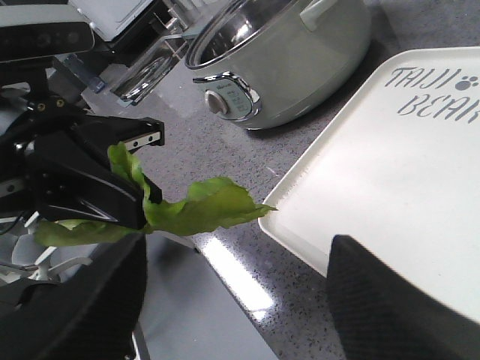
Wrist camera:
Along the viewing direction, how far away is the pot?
422 mm
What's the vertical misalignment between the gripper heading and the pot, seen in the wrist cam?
35 mm up
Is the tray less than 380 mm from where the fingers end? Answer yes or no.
Yes
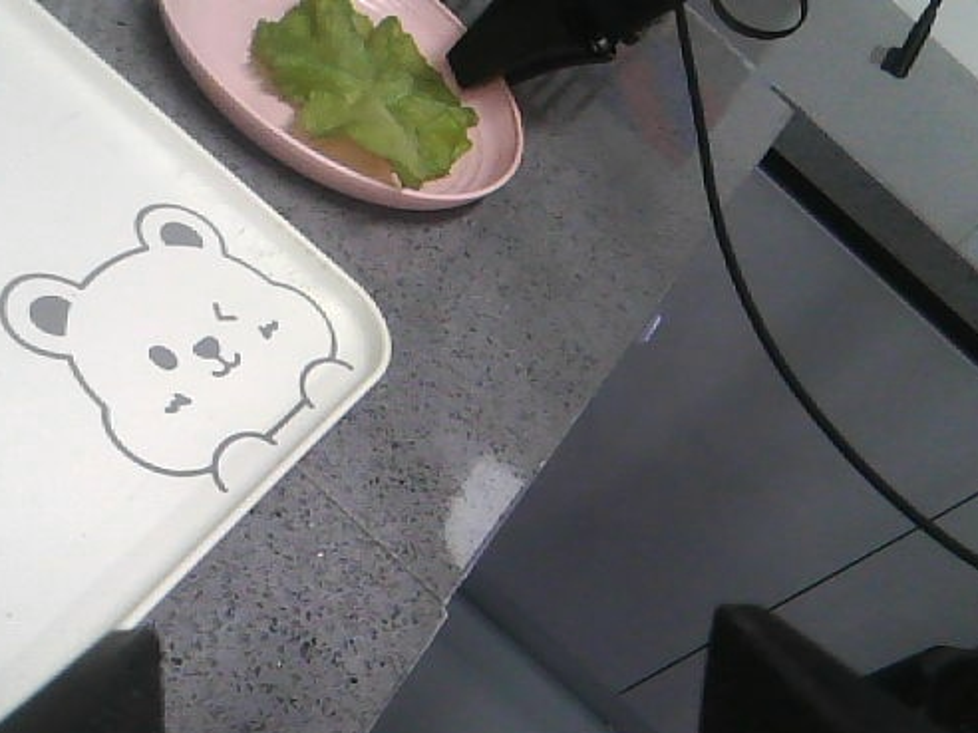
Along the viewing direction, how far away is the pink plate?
460 mm
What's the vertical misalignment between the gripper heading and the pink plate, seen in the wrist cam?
77 mm up
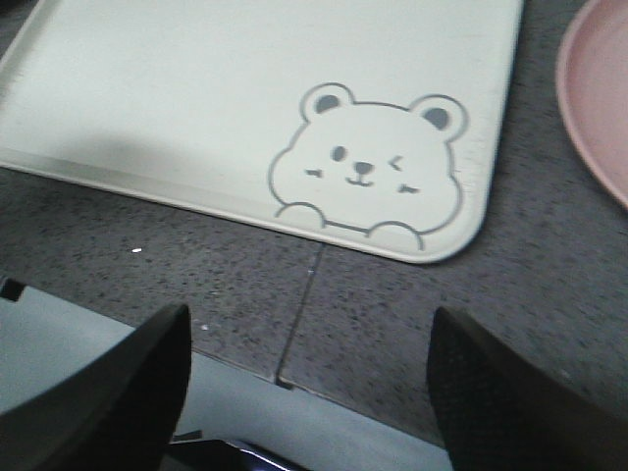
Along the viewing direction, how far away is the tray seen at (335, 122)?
307 mm
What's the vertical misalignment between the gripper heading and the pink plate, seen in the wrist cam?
52 mm up
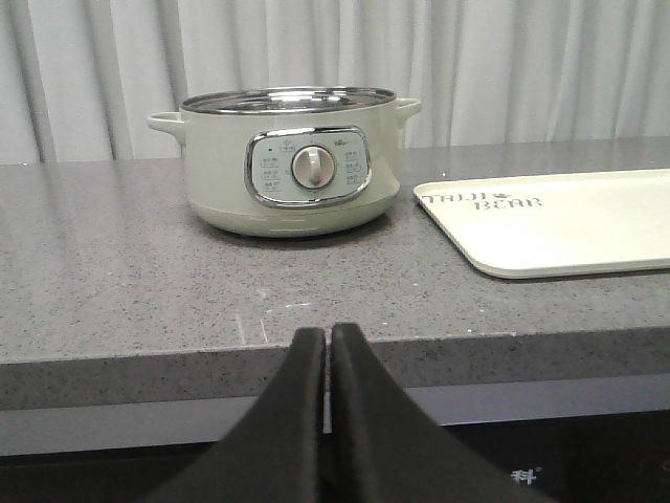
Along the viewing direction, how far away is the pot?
475 mm
